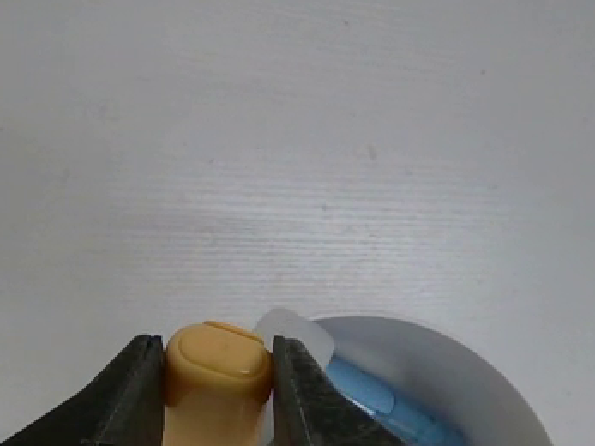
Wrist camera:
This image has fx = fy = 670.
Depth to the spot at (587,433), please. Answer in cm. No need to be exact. 32
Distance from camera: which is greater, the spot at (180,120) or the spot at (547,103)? spot at (547,103)
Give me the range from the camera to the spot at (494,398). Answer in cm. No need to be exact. 22
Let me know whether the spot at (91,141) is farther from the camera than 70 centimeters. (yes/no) no
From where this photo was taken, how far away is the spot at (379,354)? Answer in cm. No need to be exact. 22
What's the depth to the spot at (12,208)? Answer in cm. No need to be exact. 28
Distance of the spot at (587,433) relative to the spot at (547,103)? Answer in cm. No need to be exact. 17
